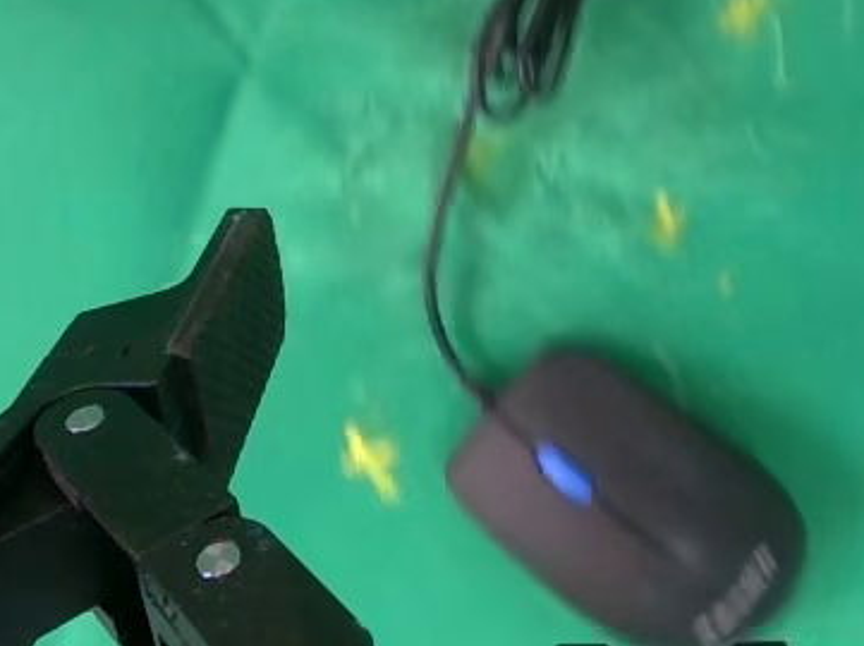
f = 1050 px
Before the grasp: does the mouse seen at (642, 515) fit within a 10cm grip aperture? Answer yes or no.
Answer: Yes
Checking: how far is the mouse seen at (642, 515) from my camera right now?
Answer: Around 0.287m.
